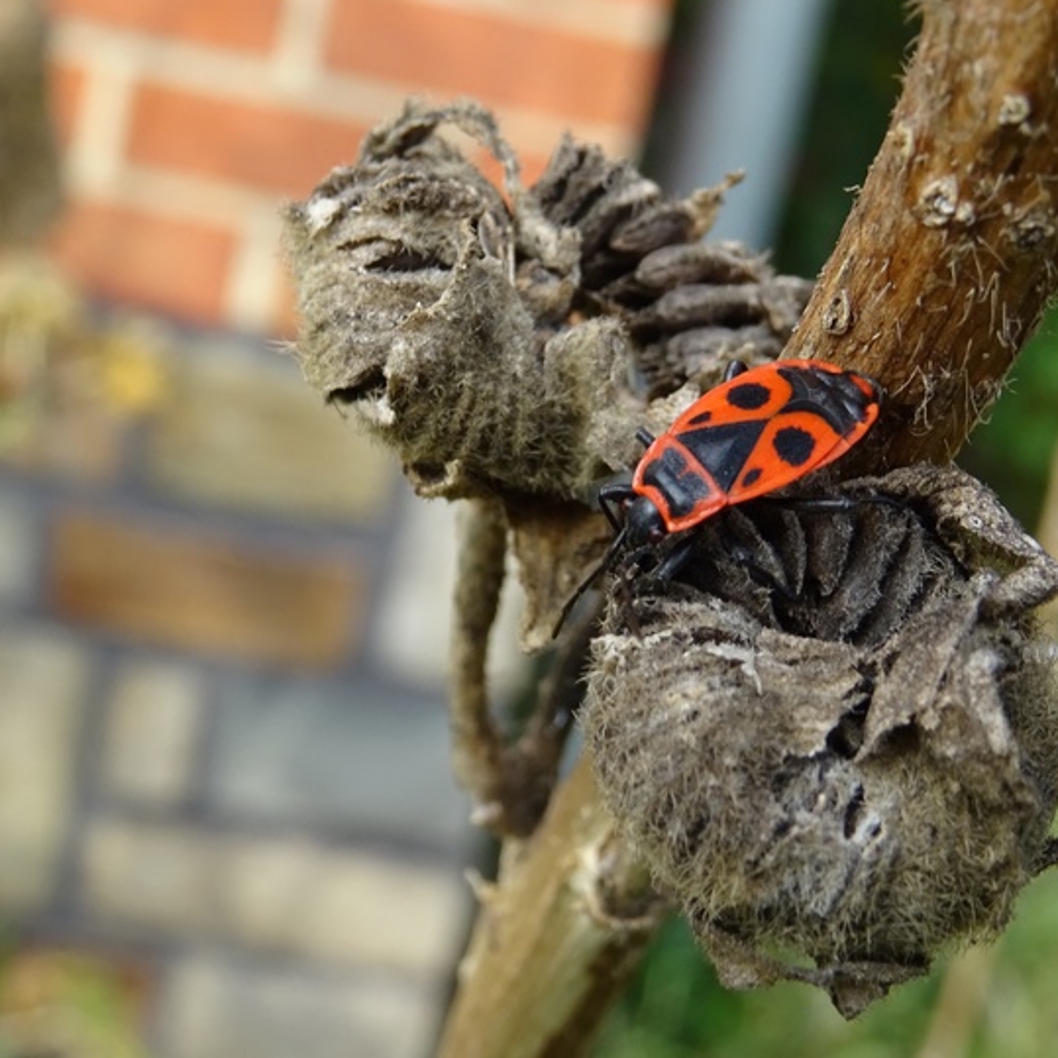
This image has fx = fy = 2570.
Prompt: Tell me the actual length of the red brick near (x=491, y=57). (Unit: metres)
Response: about 0.21 m

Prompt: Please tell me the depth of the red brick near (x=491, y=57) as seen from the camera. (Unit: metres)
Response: about 1.66 m

